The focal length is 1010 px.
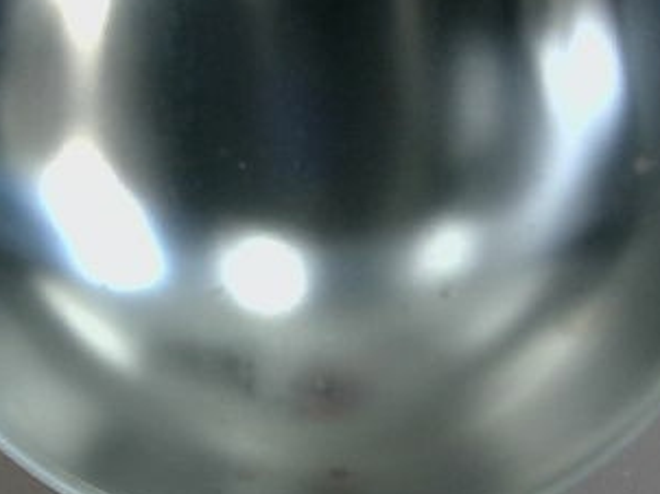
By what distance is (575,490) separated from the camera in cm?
32.9

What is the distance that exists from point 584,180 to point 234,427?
5.2 centimetres

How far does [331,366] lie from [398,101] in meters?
0.033

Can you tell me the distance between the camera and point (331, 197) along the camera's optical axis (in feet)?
0.400

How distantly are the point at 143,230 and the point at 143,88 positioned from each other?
0.017 metres

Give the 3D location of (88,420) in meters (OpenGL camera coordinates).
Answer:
(-0.026, -0.018, -0.104)

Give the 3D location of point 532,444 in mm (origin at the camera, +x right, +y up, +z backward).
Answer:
(22, -22, -116)

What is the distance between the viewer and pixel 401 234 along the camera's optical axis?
12.2cm

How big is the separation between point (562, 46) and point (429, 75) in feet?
0.053

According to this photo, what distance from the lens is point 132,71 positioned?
0.390 feet

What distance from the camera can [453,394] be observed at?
11.6 centimetres

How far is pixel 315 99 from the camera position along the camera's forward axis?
124 mm

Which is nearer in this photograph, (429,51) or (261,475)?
(261,475)

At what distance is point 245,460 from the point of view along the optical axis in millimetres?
106

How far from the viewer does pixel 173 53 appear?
0.396ft

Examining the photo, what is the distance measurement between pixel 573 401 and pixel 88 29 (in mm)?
71

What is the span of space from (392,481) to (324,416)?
1.0 cm

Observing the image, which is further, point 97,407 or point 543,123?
point 543,123

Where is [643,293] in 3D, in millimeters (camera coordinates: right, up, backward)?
(37, -6, -126)

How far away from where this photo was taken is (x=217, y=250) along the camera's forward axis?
0.387ft
